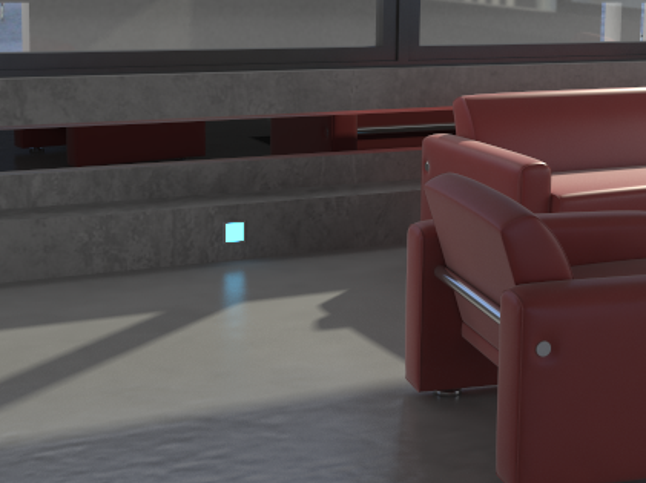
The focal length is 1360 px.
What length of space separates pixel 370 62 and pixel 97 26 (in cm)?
158

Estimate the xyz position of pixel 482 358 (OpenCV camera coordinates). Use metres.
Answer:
(0.61, 0.44, 5.19)

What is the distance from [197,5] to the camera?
294 inches

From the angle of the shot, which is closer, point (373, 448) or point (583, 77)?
point (373, 448)

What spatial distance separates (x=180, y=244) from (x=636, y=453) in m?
3.46

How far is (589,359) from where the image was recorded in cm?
417

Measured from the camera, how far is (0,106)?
7019 millimetres

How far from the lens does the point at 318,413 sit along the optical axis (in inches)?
200

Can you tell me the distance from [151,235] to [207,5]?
133cm

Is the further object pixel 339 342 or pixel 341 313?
pixel 341 313

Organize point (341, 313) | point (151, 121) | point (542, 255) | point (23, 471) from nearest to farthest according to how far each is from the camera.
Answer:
point (542, 255) → point (23, 471) → point (341, 313) → point (151, 121)

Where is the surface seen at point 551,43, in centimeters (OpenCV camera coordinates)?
(143, -124, 838)

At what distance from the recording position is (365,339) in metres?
5.96

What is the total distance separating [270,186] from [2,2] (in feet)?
5.71

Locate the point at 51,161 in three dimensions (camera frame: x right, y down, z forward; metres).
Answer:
(-1.39, -0.42, 7.18)

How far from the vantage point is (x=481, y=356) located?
5.19m

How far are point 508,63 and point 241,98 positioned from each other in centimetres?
177

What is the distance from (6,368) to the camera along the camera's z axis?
559 centimetres

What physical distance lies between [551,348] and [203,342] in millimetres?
2141

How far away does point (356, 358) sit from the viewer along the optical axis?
5.71m

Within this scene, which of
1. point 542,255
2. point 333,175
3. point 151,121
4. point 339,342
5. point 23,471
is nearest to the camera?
point 542,255

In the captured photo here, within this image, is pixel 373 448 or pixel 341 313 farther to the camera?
pixel 341 313

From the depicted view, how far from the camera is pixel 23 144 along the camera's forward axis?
7.10m
